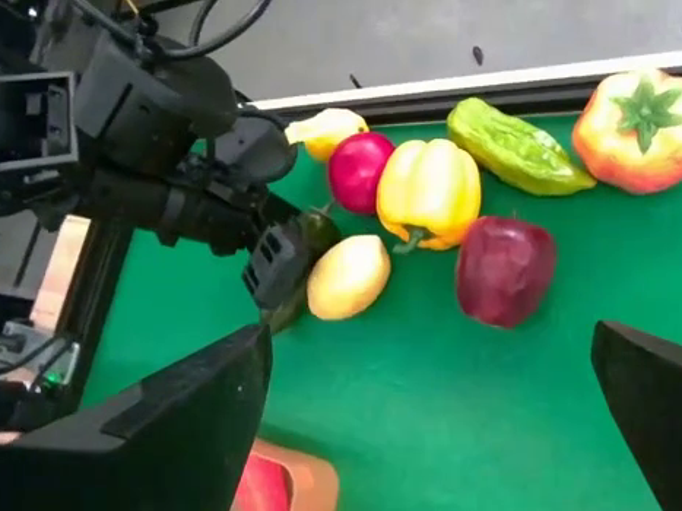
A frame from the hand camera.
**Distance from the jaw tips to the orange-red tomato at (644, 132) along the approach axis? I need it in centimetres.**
20 cm

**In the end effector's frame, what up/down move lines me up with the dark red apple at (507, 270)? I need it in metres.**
0.06 m down

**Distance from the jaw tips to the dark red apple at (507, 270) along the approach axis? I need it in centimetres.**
19 cm

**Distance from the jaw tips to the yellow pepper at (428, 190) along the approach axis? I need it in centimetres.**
25 cm

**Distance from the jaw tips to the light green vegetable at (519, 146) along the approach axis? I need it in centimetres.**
26 cm

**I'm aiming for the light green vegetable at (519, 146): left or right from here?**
Right

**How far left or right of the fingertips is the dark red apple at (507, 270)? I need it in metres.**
0.06 m to the right

